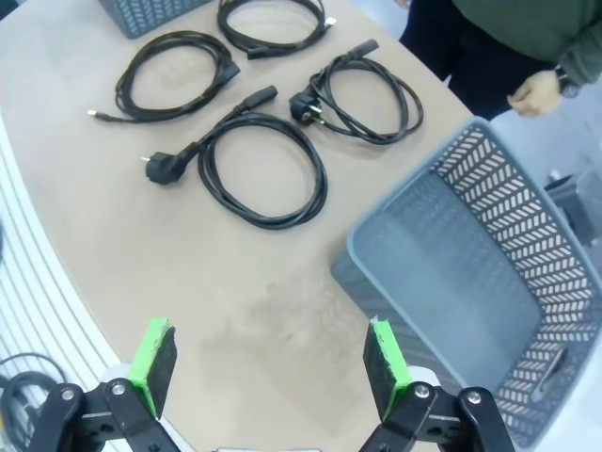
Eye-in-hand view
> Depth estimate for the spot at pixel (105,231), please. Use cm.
Roughly 36.9 cm from the viewpoint.
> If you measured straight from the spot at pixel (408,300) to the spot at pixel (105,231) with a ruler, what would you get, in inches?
It's about 14.7 in.
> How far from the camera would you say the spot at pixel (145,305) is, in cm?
The depth is 35.5 cm.
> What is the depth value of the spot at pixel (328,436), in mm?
Approximately 342 mm.
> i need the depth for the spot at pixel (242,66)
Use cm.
Somewhere near 44.2 cm.
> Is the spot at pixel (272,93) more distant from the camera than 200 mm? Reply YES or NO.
YES
